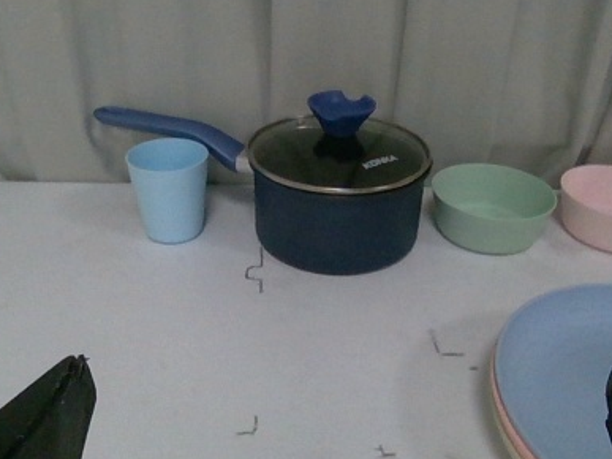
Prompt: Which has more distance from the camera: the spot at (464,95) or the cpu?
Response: no cpu in this image

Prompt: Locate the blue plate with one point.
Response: (581,360)

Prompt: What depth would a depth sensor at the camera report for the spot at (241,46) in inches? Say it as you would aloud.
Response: twenty-four inches

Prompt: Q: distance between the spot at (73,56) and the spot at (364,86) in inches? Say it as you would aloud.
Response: eleven inches

